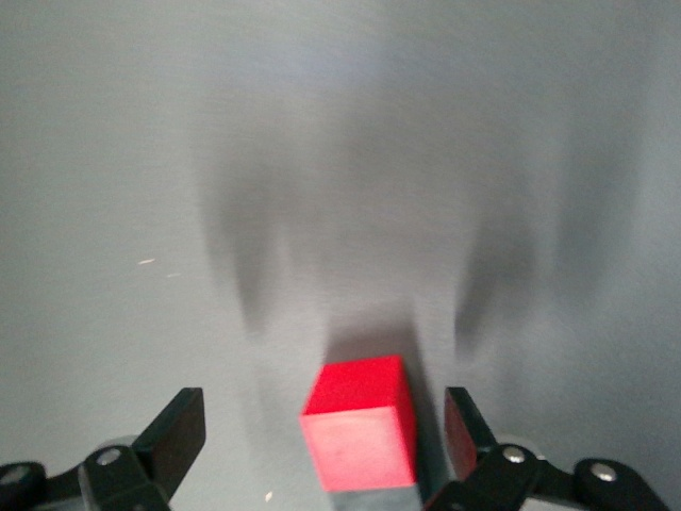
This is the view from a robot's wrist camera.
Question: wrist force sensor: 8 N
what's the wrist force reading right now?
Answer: 8 N

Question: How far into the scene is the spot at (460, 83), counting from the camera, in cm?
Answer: Approximately 14 centimetres.

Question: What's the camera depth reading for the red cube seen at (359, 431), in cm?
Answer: Approximately 14 centimetres.

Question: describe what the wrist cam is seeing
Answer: A red block sits on a plain grey surface near the bottom of the view, between two black gripper fingers. Soft shadows fall across the surface, and there are a few tiny pale specks on it.

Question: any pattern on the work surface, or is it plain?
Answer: Plain grey, no printed pattern

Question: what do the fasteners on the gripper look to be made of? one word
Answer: Metal

